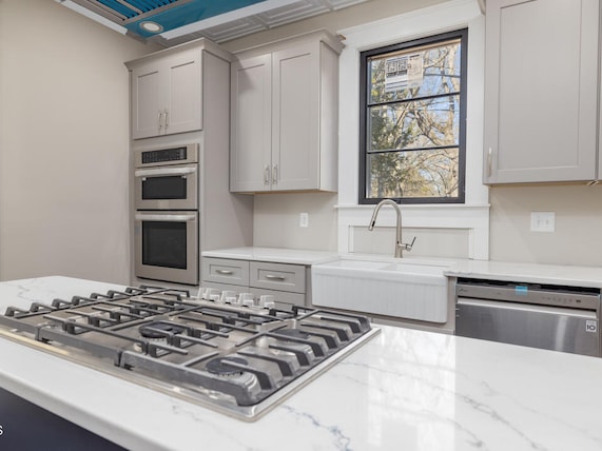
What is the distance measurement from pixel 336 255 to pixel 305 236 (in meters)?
0.54

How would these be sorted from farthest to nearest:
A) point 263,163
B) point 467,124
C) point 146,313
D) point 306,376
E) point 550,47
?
point 263,163 > point 467,124 > point 550,47 > point 146,313 > point 306,376

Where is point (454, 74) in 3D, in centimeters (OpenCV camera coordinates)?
(105, -103, 271)

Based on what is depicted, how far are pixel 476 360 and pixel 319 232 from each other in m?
2.41

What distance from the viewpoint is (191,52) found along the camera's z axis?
3.00 m

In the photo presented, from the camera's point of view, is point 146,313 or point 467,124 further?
point 467,124

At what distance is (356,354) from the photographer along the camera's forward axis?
802mm

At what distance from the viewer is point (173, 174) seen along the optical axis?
3089 mm

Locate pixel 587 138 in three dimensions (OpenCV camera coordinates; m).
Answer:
(1.42, -0.43, 1.97)

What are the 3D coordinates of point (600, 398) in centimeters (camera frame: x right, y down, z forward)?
(46, 27, 61)

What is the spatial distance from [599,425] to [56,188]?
10.8 ft

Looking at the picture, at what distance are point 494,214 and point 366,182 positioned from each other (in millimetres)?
924

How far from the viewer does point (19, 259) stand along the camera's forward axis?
2726 millimetres

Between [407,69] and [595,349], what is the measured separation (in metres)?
2.08

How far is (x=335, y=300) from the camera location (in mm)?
2276

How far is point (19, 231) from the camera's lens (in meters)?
2.72

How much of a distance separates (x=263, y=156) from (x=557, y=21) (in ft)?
6.45

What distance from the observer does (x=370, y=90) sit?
3012mm

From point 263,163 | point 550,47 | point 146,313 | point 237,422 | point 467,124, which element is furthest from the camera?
point 263,163

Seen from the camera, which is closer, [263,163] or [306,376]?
[306,376]

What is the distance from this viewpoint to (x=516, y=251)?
8.04 ft

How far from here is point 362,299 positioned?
2174 millimetres

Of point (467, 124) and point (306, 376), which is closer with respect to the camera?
point (306, 376)
